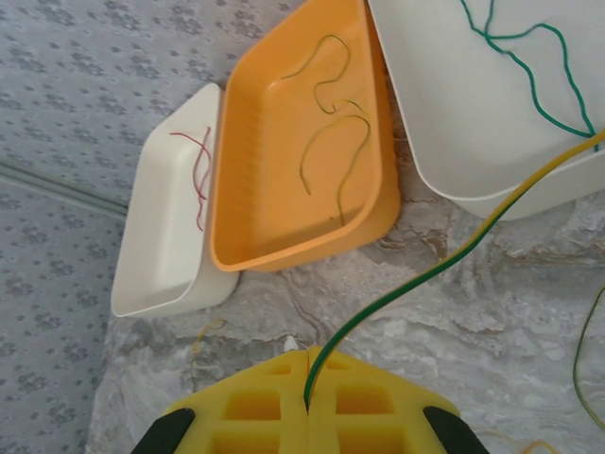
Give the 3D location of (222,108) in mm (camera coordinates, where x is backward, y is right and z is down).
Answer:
(-556, -122, -180)

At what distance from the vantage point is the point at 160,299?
632mm

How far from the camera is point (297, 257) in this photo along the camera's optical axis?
38.6 centimetres

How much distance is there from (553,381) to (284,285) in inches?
11.28

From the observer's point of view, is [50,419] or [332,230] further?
[50,419]

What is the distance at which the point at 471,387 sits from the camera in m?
0.286

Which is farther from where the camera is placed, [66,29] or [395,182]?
[66,29]

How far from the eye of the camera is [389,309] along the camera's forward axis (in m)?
0.353

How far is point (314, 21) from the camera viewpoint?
1.654ft

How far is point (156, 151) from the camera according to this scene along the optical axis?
728mm

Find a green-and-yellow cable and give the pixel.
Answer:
[444,262]

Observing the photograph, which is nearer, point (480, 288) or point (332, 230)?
point (480, 288)

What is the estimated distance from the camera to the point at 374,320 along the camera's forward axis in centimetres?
36.0

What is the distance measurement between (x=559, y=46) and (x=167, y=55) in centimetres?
51.4

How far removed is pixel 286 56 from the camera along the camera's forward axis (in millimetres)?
554

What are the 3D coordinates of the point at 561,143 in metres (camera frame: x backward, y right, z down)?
(-0.291, 0.205, -0.067)

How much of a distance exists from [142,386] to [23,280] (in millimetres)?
366

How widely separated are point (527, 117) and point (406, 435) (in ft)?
1.106
